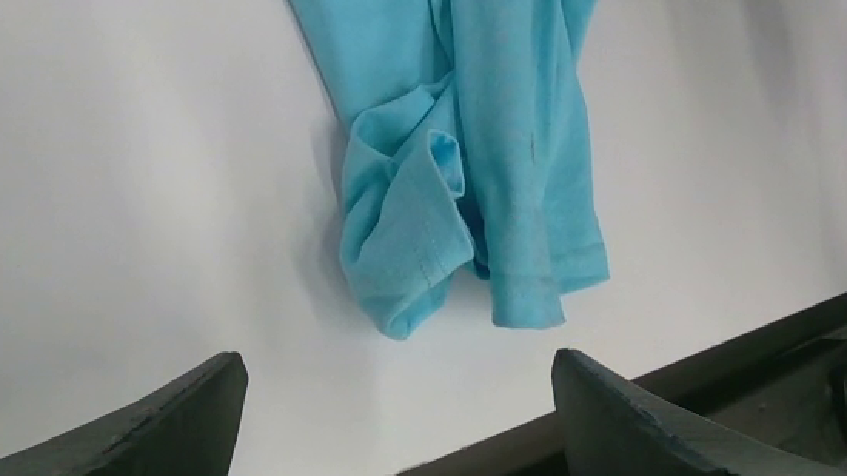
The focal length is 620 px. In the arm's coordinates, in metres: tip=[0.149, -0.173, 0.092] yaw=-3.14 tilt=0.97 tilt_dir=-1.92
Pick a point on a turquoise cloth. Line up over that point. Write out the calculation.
Turquoise cloth: pixel (444, 26)
Where the gripper would land: (277, 332)
Offset right in the picture ≈ 0.065 m
Offset up in the picture ≈ 0.121 m
Picture right, in the arm's axes = (cos(yaw), sin(yaw)) = (cos(-3.14), sin(-3.14)) = (-1.000, -0.002)
Picture up, in the arm's axes = (-sin(yaw), cos(yaw)) = (0.002, -1.000)
Move = offset right · picture right + offset up · picture up = 0.065 · (-1.000, -0.002) + 0.121 · (0.002, -1.000) = (-0.065, -0.121) m
New position = tip + move = (0.149, -0.173) + (-0.065, -0.121) = (0.084, -0.294) m
Length of the move = √((-0.065)² + (-0.121)²) = 0.137 m
Lined up already (within 0.02 m)? 0.137 ≥ 0.02, so no
